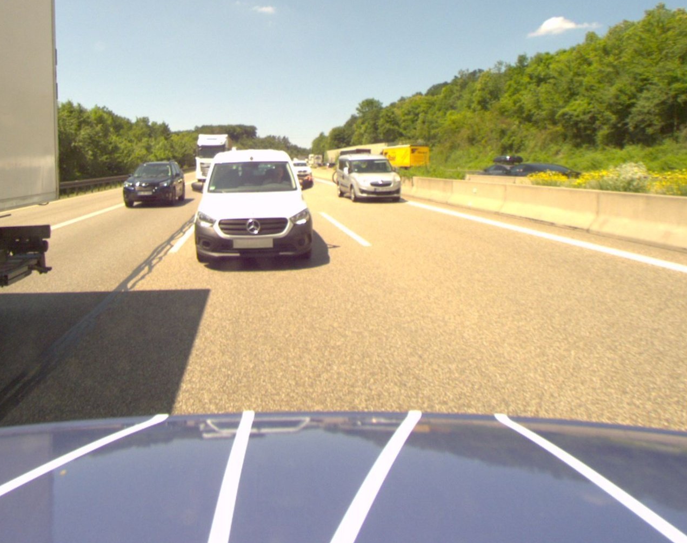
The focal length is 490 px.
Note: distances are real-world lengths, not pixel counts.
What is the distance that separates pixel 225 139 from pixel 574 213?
3221cm

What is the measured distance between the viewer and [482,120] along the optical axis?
8053cm

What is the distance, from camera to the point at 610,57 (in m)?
48.8

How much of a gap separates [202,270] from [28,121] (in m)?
3.80

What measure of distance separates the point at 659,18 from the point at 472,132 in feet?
114

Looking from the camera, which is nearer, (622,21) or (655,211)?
(655,211)

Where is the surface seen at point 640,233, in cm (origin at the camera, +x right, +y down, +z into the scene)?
(492, -79, 964)

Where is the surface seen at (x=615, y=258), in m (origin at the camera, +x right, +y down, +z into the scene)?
(4.17, -0.34, 8.93)

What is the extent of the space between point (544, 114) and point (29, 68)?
6233cm

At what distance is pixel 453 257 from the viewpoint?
8903mm

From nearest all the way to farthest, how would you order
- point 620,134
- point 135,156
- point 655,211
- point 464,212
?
point 655,211
point 464,212
point 620,134
point 135,156

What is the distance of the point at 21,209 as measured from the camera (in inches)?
163

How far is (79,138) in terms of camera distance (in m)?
35.6

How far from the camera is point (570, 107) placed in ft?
179

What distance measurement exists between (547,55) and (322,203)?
7092 centimetres

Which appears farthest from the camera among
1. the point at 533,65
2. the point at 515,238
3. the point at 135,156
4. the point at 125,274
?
the point at 533,65

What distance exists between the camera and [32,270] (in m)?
4.79

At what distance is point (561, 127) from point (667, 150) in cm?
1857

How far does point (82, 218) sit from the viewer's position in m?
14.4

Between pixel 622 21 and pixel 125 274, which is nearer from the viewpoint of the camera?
pixel 125 274

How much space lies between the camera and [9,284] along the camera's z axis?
14.2ft

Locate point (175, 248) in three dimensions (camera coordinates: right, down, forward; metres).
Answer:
(-3.36, -0.43, 9.43)

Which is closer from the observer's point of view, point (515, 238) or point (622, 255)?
point (622, 255)
